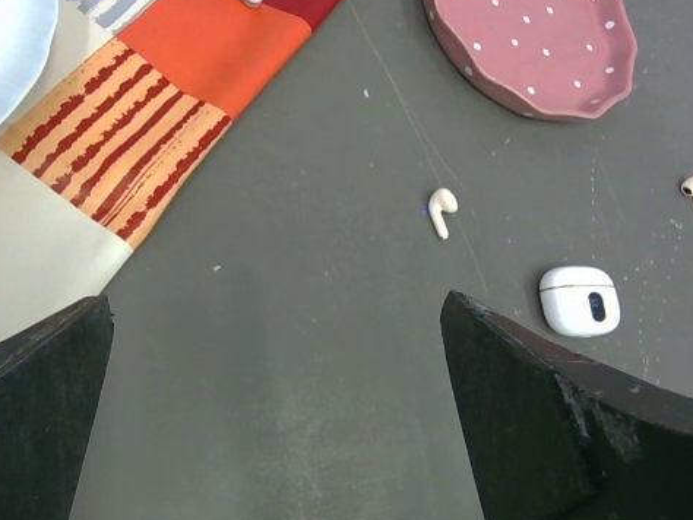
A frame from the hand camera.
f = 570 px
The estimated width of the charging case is 5 cm.
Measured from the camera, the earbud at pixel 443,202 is 36 cm away.
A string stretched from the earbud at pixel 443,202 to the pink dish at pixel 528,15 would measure 20 cm.
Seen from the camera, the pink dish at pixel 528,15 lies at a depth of 44 cm.
